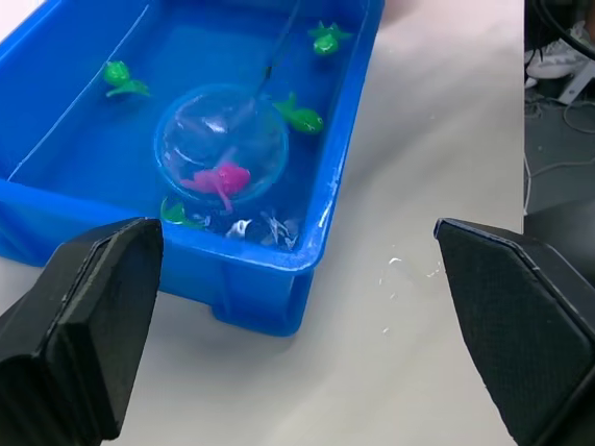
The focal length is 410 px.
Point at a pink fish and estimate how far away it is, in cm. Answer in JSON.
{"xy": [224, 181], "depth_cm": 23.0}
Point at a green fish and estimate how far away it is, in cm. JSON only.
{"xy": [305, 120], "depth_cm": 27.6}
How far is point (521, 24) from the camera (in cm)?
39.0
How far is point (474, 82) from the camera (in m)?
0.337
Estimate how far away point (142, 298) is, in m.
0.082
